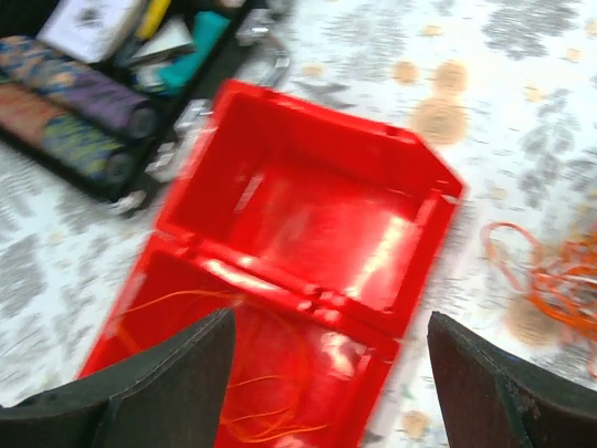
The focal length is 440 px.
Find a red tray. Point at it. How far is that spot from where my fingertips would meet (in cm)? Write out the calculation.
Where the fingertips would meet: pixel (331, 322), depth ≈ 14.9 cm
Red tray: pixel (322, 221), depth ≈ 35.1 cm
Ahead = object depth − fingertip depth = 35.1 − 14.9 = 20.2 cm
Right of the fingertips ≈ -0.9 cm
Down from the fingertips ≈ -5.6 cm
Distance = √(ahead² + right² + down²) = √(20.2² + (-0.9)² + (-5.6)²) = 21.0 cm
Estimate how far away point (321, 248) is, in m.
0.346
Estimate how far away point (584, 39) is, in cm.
35.0
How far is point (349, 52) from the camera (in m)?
0.380
